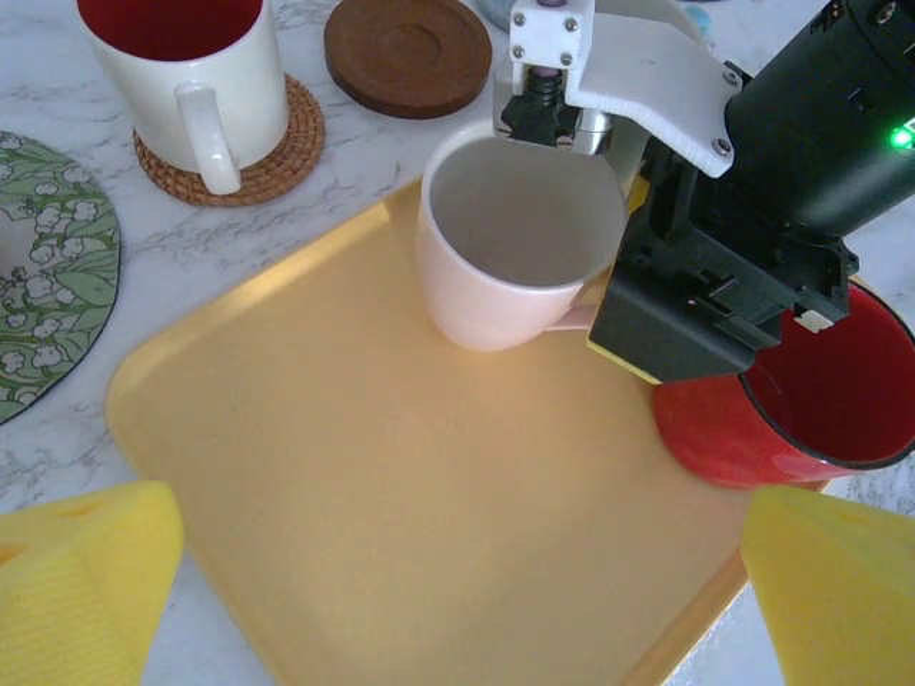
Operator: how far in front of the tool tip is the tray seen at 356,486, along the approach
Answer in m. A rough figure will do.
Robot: 0.13 meters
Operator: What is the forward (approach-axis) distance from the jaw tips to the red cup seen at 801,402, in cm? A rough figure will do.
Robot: 17 centimeters
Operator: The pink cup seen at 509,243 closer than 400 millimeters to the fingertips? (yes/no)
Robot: Yes
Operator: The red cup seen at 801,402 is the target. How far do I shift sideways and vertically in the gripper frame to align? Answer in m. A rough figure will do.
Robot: Right by 0.18 meters, then down by 0.10 meters
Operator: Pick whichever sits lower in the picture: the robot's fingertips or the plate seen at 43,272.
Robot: The robot's fingertips
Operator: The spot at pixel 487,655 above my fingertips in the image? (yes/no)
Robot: No
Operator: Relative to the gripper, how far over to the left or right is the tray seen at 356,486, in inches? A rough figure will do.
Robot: Left by 2 inches
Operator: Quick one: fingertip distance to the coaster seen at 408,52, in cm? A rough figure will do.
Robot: 35 centimeters
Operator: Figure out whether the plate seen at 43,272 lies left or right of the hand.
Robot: Left
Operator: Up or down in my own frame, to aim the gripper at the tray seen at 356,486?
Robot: Down
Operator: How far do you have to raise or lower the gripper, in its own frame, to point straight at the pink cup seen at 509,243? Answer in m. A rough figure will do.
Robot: Down by 0.02 meters
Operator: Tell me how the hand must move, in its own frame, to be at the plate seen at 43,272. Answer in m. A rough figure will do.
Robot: Left by 0.21 meters, then down by 0.04 meters, then forward by 0.19 meters
